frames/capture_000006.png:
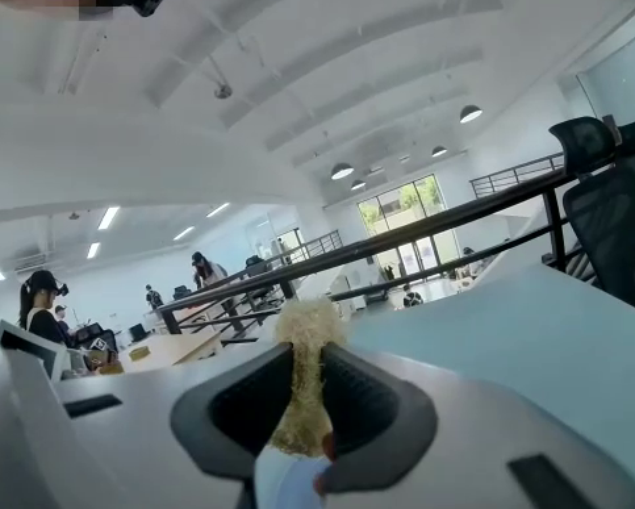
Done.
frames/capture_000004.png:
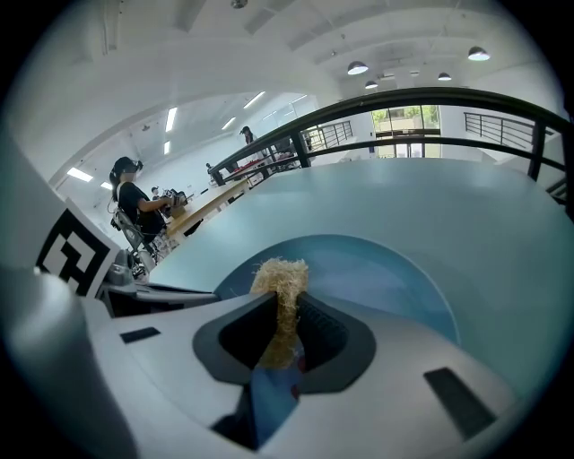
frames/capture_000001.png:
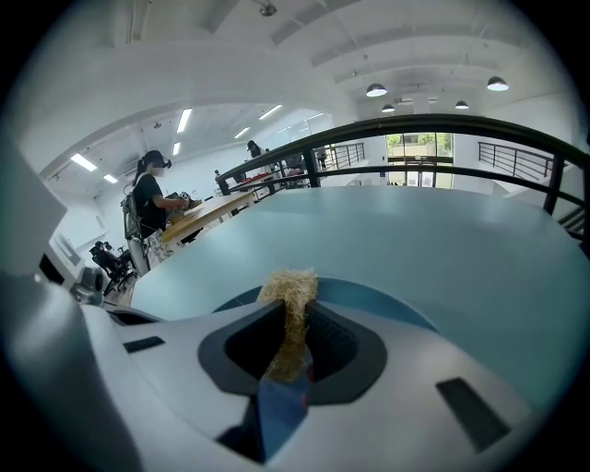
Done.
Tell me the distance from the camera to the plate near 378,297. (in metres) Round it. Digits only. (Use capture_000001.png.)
0.1
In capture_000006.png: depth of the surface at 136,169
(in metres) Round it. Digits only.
1.6
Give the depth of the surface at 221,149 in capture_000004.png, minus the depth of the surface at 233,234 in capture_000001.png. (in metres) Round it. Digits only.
4.8
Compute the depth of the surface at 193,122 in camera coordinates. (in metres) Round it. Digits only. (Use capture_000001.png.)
3.0
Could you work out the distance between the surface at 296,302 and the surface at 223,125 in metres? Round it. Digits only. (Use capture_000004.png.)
7.0
